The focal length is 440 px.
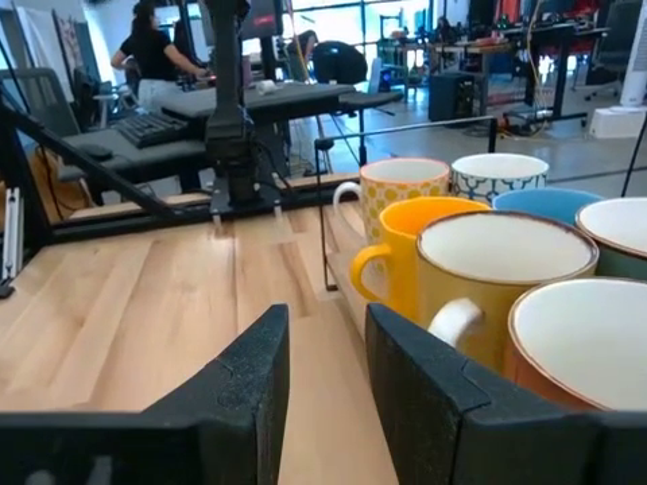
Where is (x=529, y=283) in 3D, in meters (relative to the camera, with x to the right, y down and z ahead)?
(0.097, 0.019, 0.215)

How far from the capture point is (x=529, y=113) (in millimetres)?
4609

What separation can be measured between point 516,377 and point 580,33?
5.493 metres

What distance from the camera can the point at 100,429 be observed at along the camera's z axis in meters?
0.034

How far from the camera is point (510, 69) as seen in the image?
4817 mm

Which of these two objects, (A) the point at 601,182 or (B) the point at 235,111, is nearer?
(B) the point at 235,111

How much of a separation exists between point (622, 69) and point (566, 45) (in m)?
0.660

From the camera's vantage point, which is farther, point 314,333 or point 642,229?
point 314,333

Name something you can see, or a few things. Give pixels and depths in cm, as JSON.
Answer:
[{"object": "reddish-brown mug", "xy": [618, 342], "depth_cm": 18.5}]

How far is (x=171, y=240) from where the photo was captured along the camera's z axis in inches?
27.75

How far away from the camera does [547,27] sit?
4573mm

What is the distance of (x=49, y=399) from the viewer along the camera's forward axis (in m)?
0.389

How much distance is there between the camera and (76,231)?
2.436 ft

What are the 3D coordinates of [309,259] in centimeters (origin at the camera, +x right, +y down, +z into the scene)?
(-2.1, 2.3, 60.7)

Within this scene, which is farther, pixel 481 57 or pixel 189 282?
pixel 481 57

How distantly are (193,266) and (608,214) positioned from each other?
1.619 ft

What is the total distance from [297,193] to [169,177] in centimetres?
38.7

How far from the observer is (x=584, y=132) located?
4477 millimetres
